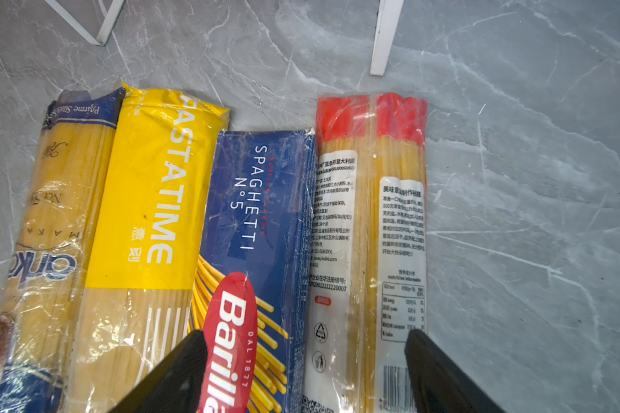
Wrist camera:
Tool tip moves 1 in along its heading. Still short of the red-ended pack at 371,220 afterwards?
yes
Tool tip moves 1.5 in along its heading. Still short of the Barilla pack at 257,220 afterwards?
yes
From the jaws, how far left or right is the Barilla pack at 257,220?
left: 3.1 cm
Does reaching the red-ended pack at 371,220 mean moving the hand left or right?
right
